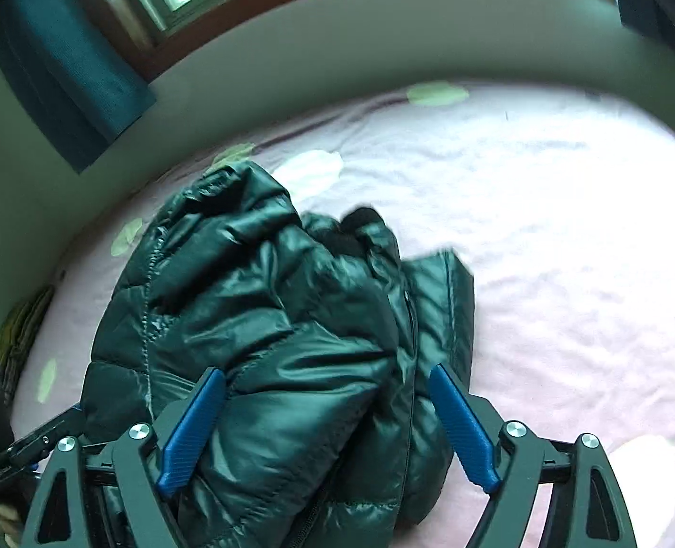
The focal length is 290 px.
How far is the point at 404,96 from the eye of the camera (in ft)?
1.355

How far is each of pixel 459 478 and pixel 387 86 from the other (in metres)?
0.577

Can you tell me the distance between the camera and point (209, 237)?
15.8cm

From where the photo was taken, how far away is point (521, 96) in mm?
344

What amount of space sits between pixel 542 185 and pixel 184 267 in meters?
0.313

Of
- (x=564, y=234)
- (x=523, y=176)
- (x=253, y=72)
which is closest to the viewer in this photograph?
(x=564, y=234)

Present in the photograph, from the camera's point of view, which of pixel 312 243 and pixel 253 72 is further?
pixel 253 72

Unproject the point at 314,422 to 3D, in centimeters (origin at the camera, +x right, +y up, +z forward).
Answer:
(-0.9, -5.8, 10.4)

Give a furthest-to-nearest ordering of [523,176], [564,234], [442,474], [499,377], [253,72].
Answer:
[253,72]
[523,176]
[564,234]
[499,377]
[442,474]

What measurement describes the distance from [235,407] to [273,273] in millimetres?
71

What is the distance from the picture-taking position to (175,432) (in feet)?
0.218

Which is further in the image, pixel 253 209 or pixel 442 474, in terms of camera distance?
pixel 253 209

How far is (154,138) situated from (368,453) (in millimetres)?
760

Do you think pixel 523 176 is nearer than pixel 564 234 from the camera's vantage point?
No

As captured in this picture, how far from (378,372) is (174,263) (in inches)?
5.14

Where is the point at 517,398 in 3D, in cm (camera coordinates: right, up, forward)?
(11.1, -7.3, 14.2)

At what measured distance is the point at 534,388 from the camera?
14.1cm

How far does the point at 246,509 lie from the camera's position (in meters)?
0.082

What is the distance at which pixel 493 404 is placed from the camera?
0.146 meters

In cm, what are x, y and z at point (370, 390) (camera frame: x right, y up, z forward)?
(1.4, -5.0, 11.8)

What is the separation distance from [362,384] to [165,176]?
2.163ft

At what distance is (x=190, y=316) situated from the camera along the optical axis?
142mm

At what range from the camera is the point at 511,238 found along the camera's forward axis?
0.210 meters
